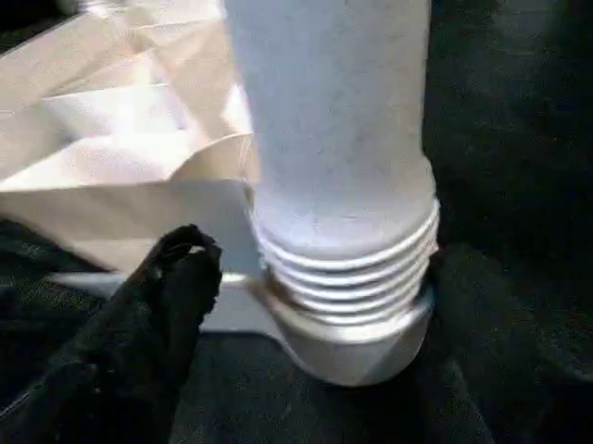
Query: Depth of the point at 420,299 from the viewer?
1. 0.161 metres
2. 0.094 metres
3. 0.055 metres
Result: 2
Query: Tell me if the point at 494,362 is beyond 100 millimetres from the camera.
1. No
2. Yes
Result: 1
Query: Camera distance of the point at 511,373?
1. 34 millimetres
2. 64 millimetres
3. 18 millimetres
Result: 2
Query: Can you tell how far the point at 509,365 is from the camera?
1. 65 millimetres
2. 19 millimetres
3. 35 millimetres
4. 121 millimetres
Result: 1
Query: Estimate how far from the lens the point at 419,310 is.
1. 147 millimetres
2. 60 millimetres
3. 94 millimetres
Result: 3
